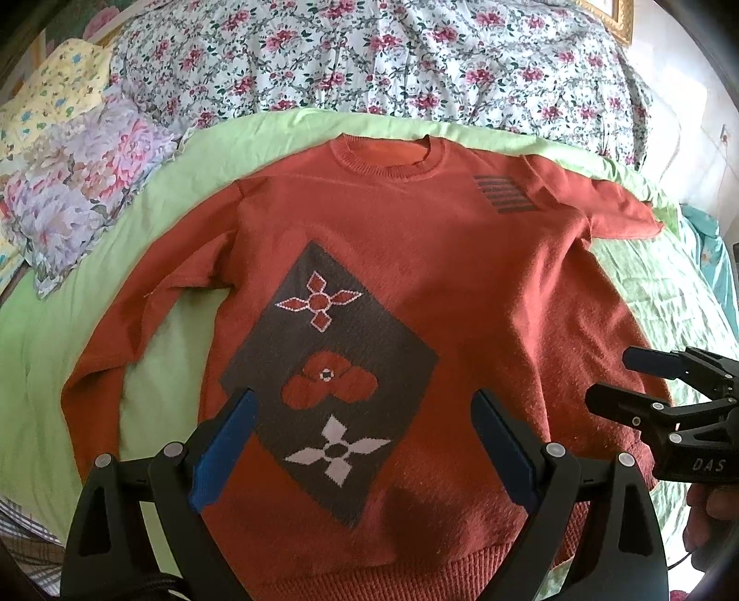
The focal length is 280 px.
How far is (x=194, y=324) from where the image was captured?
24.0 centimetres

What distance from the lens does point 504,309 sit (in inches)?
8.48

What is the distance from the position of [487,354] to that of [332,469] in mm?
140

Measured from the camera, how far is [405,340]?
23.4 cm

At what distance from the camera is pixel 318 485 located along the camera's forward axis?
5.96 inches

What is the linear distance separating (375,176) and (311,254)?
0.18m

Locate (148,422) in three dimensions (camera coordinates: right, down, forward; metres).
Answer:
(-0.186, 0.097, 0.180)

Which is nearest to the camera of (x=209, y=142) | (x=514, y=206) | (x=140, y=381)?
(x=140, y=381)

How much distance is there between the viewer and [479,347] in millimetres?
212

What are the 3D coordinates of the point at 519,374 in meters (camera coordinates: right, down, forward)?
(0.111, 0.046, 0.179)

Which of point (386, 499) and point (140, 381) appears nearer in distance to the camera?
point (386, 499)

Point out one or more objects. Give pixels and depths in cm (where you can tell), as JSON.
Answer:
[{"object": "floral quilt", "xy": [370, 56]}, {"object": "light green bedsheet", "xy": [42, 370]}, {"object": "small rust-orange knitted sweater", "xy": [462, 296], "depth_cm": 25.9}]

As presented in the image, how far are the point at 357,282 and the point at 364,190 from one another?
15.4cm

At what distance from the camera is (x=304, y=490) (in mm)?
150

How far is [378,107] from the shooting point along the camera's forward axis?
42.1 cm

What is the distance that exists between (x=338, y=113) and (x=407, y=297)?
0.39m

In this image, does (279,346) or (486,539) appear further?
(279,346)

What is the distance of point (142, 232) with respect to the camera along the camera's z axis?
1.019 ft
